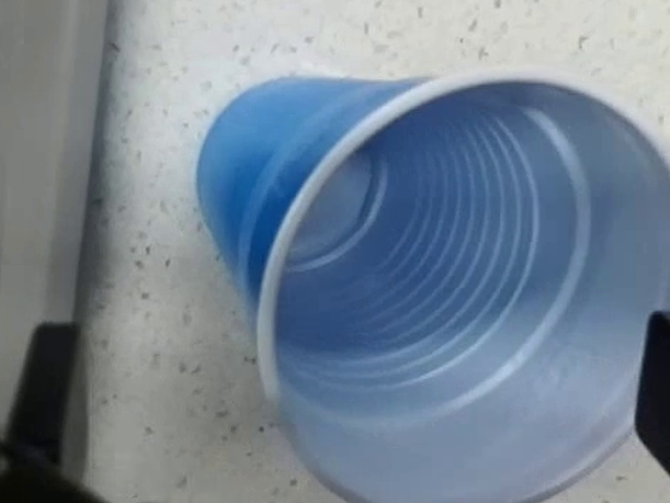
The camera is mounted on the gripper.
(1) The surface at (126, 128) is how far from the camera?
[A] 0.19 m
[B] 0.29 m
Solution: [B]
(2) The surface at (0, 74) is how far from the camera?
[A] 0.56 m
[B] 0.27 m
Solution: [B]
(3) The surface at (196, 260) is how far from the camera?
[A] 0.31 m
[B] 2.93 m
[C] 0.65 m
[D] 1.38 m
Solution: [A]
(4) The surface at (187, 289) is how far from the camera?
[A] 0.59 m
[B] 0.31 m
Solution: [B]
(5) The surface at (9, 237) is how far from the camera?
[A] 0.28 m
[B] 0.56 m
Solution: [A]
